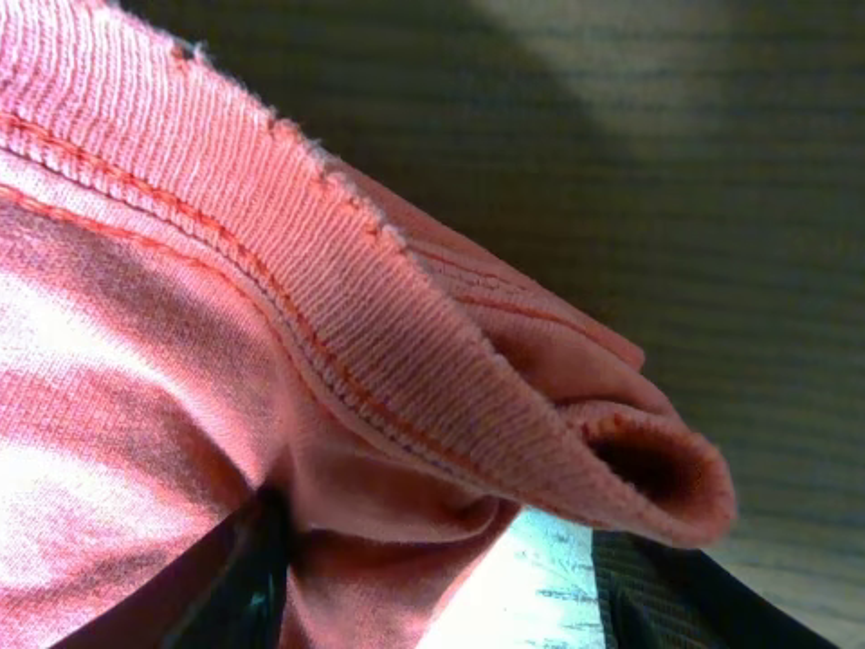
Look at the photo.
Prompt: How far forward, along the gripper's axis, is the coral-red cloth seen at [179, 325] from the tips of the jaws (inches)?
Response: About 0.5 inches.

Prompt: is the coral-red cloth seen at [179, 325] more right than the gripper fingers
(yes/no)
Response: No.

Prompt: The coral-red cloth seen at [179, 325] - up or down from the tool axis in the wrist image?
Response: Up.

